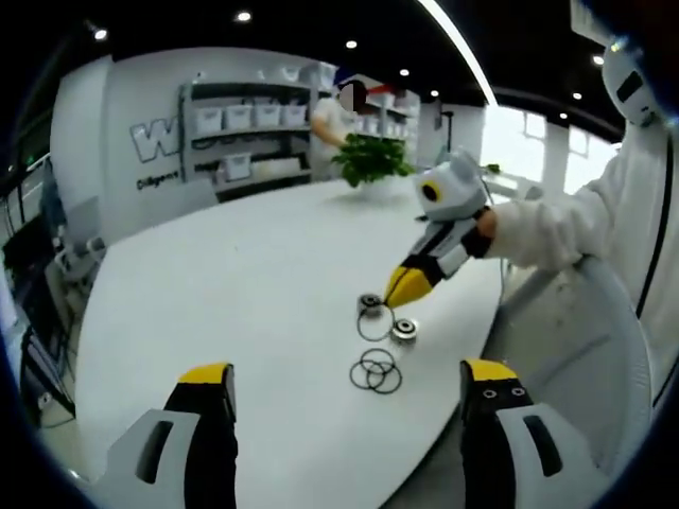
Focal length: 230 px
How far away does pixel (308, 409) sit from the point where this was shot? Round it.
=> Close to 21 cm.
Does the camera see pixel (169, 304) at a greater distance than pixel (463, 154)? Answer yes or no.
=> yes
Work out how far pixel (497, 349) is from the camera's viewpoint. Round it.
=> 27 cm, roughly.
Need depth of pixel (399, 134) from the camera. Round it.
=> Its depth is about 369 cm.
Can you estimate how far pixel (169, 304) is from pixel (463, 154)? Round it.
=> Just about 53 cm.
